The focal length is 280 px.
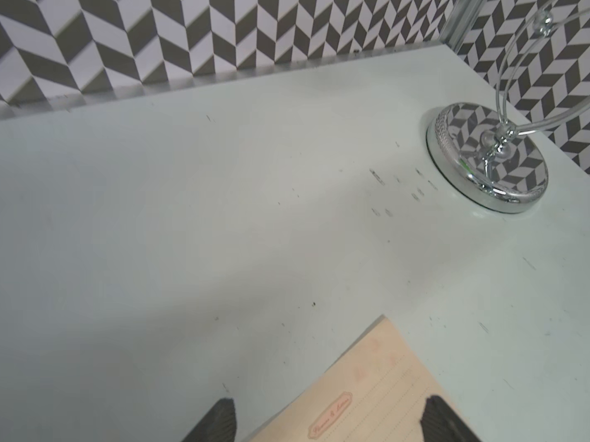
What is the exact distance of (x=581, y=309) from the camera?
0.257 m

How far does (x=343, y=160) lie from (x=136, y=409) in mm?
252

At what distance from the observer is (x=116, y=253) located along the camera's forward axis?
194mm

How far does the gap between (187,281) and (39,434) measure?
98 mm

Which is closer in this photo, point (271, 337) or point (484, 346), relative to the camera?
point (271, 337)

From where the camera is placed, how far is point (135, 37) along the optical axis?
271 millimetres

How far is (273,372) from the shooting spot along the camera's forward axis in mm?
172

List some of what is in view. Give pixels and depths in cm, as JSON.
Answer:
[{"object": "pale peach-beige letter paper", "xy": [360, 409], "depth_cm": 17.1}]

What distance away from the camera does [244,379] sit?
6.59 inches

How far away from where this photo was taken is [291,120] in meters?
0.308

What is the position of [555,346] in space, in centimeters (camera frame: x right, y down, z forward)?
(22.2, 10.1, 22.8)

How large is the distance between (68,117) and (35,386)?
0.683ft

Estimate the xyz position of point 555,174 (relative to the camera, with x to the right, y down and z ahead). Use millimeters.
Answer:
(351, -58, 370)

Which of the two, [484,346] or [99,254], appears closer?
[99,254]

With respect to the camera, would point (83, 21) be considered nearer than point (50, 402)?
No

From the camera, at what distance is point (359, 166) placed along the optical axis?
29.1 centimetres

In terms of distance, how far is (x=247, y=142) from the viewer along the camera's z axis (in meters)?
0.277

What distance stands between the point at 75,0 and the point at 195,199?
7.09 inches
